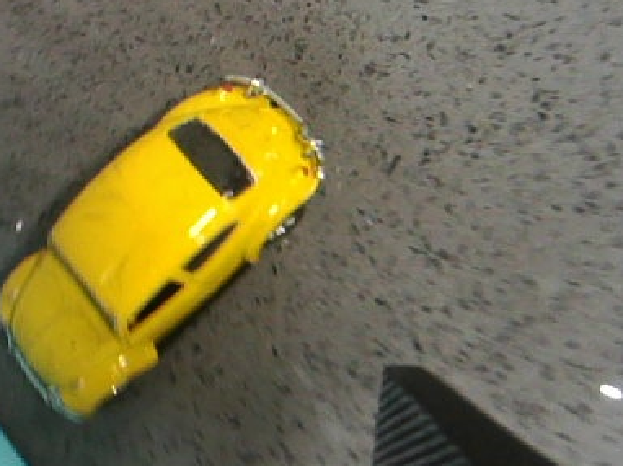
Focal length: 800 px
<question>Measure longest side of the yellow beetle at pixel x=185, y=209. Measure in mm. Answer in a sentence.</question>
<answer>Along its longest axis, the yellow beetle at pixel x=185, y=209 measures 110 millimeters.</answer>
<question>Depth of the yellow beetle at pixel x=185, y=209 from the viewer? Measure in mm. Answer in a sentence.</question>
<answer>The yellow beetle at pixel x=185, y=209 appears at a camera distance of 209 millimeters.</answer>
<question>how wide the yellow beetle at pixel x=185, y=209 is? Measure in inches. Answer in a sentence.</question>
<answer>A grasp on the yellow beetle at pixel x=185, y=209 requires a jaw opening of about 1.8 inches.</answer>
